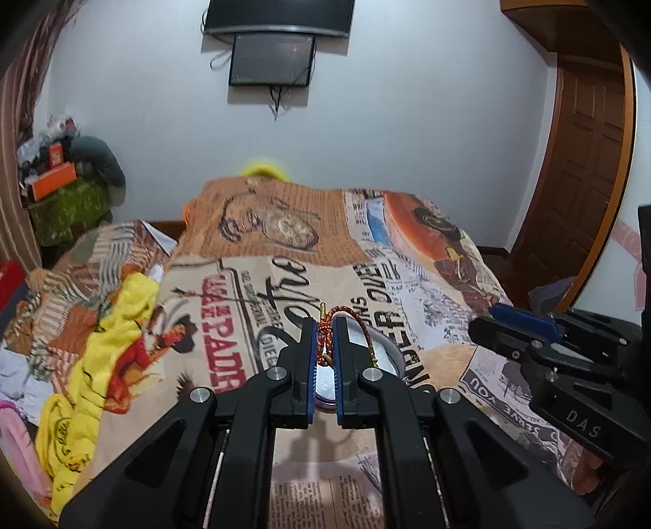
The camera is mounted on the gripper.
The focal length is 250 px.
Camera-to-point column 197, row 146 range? 111.9 cm
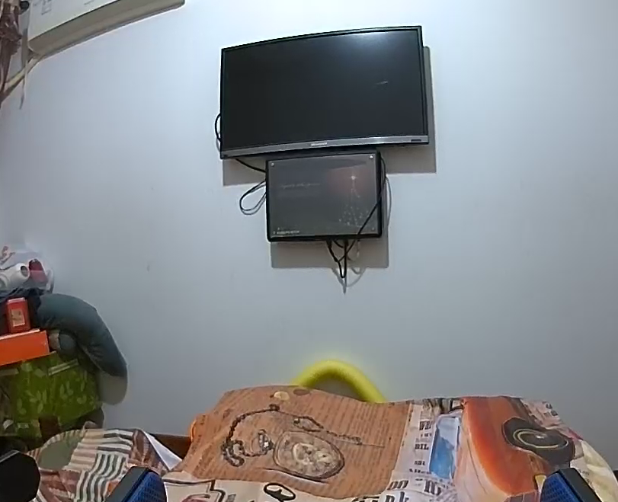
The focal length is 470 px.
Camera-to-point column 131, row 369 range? 186.1 cm
